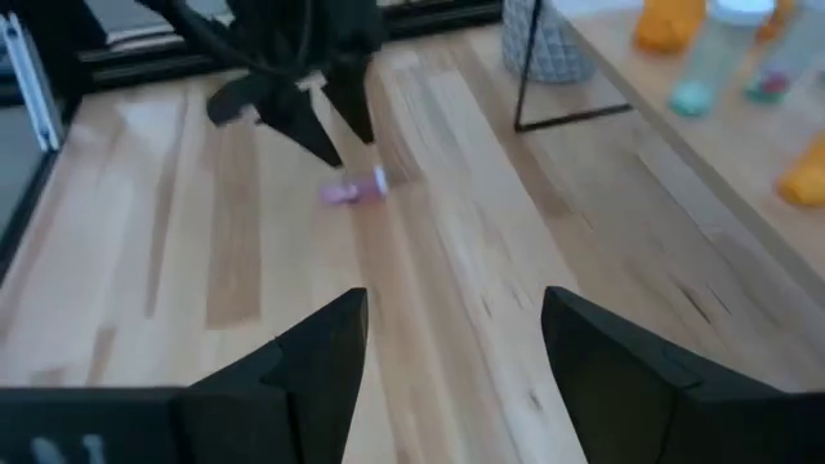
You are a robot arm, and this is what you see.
(1) What's the remaining forward stroke to the orange bottle at [801, 187]?
[1] 5 cm
[2] 10 cm
[3] 19 cm
[4] 37 cm
Solution: 2
(2) Should you shift left or right to be lined up with the orange bottle at [801, 187]?
[1] left
[2] right
Solution: 2
